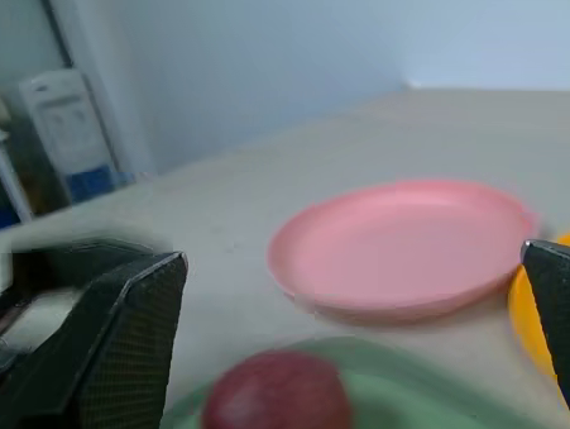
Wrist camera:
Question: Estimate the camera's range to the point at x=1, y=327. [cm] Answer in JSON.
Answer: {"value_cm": 21.0}

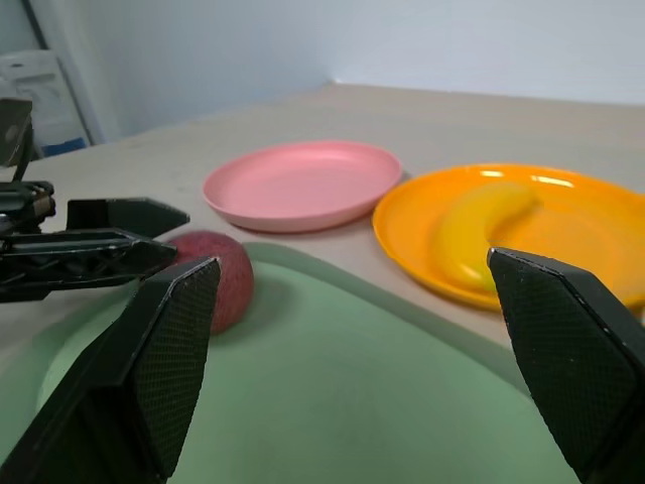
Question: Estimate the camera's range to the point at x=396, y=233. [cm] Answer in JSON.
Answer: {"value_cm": 29.4}

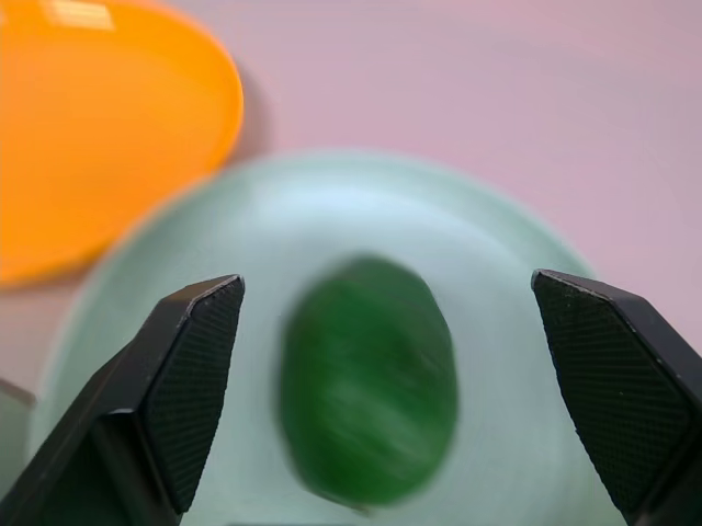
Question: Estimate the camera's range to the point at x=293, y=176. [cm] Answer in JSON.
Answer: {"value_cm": 19.5}

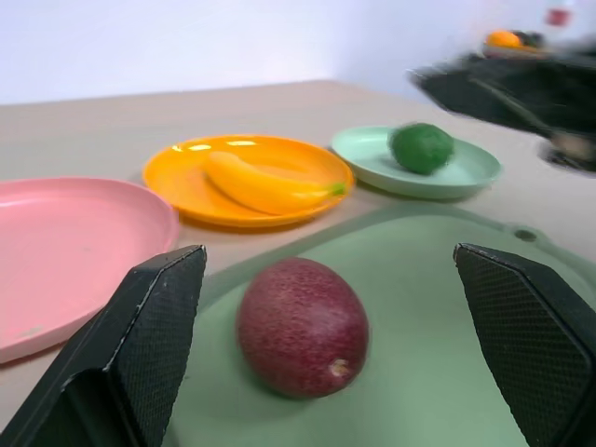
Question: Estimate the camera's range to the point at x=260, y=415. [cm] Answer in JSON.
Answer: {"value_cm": 16.0}

